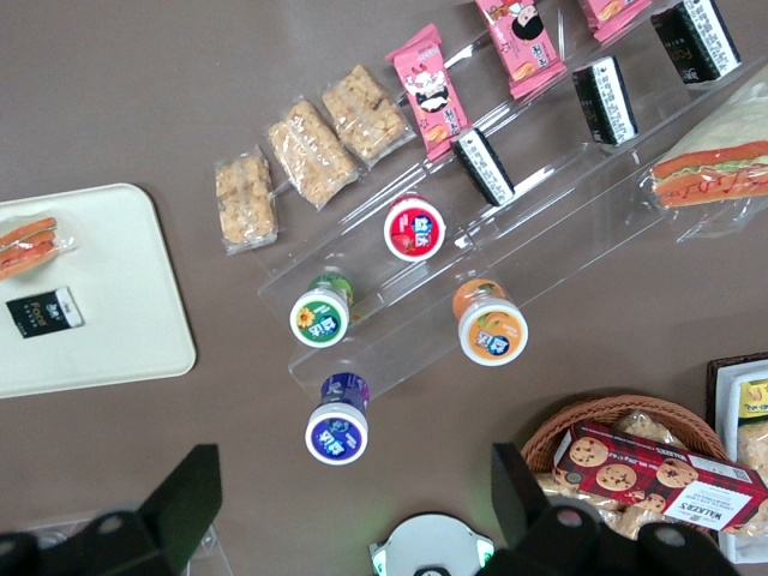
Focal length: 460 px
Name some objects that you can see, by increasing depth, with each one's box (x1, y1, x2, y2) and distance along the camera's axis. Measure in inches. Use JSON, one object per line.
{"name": "packaged sandwich", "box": [652, 67, 768, 208], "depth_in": 13.7}
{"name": "black snack package", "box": [650, 0, 740, 84], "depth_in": 15.4}
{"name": "black snack package", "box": [572, 56, 638, 145], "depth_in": 15.8}
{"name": "black snack package", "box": [451, 127, 515, 206], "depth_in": 16.5}
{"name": "pink snack package", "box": [475, 0, 566, 100], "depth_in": 18.1}
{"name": "pink snack package", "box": [386, 24, 472, 162], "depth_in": 19.0}
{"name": "packaged sandwich", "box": [0, 214, 74, 281], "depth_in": 22.1}
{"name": "clear acrylic display stand", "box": [257, 0, 766, 398], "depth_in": 22.4}
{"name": "red cookie box", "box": [554, 421, 768, 532], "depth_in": 22.6}
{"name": "white tray", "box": [715, 360, 768, 564], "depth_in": 23.0}
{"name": "black snack package", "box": [6, 287, 84, 338], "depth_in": 23.6}
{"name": "white tray", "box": [0, 184, 196, 398], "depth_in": 24.1}
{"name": "brown wicker basket", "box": [522, 395, 727, 473], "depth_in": 24.5}

